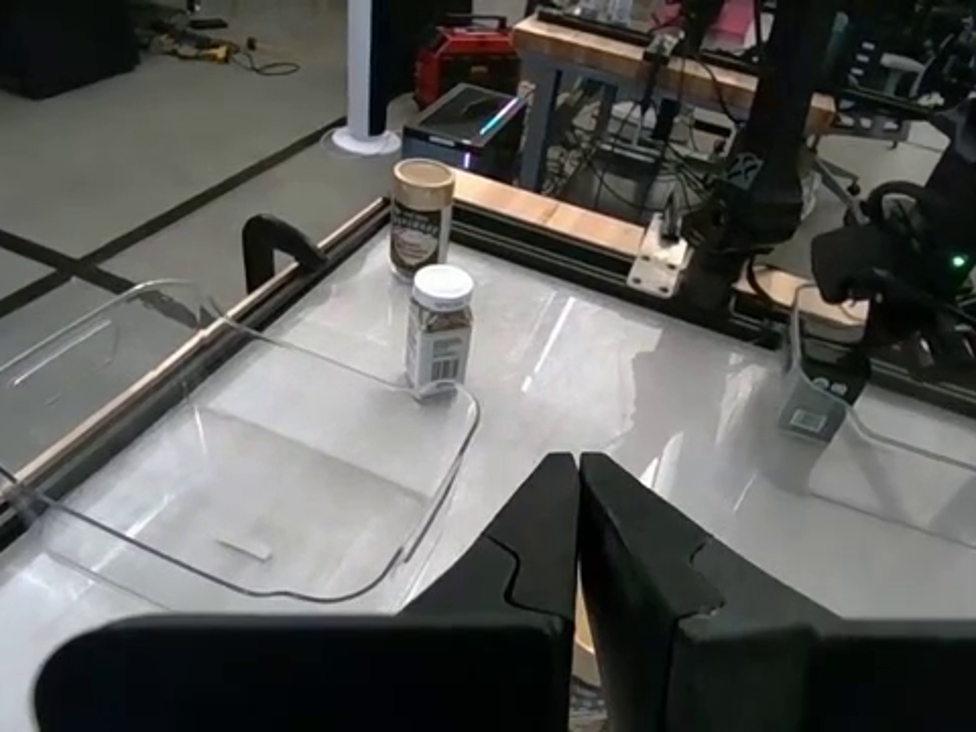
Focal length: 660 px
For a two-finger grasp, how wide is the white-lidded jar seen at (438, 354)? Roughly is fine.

approx. 47 mm

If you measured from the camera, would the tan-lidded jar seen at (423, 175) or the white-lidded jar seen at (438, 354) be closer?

the white-lidded jar

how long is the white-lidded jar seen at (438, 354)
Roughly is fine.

approx. 105 mm

